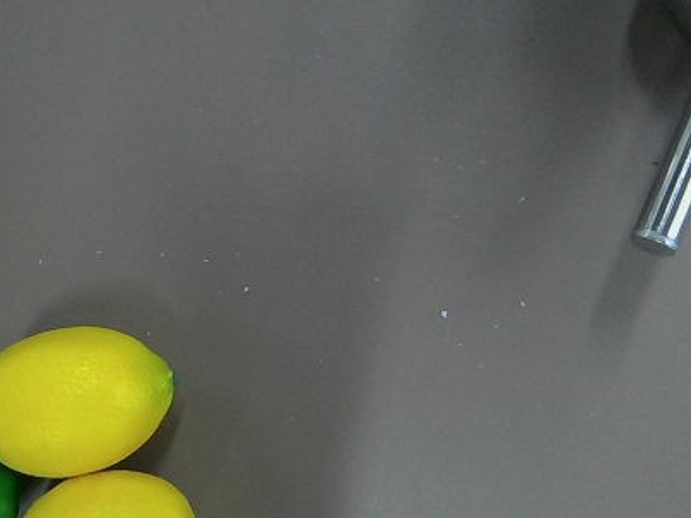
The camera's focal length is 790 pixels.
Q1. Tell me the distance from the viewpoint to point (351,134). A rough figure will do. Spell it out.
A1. thirty-nine centimetres

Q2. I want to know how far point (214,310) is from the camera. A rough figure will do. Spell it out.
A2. thirty-nine centimetres

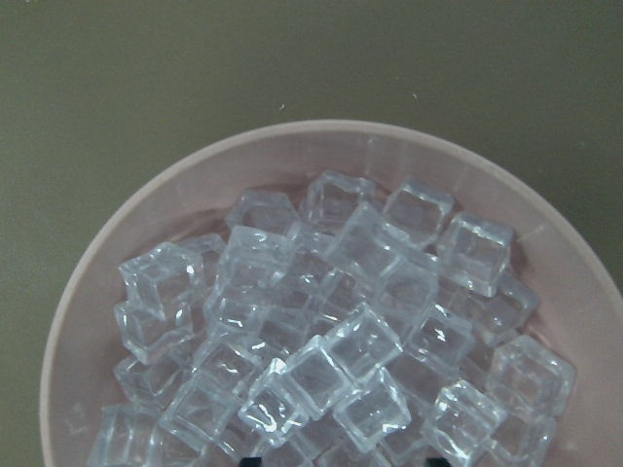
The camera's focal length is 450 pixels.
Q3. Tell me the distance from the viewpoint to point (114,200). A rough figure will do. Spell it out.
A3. twenty-six centimetres

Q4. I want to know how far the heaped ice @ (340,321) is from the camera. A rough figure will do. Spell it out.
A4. nineteen centimetres

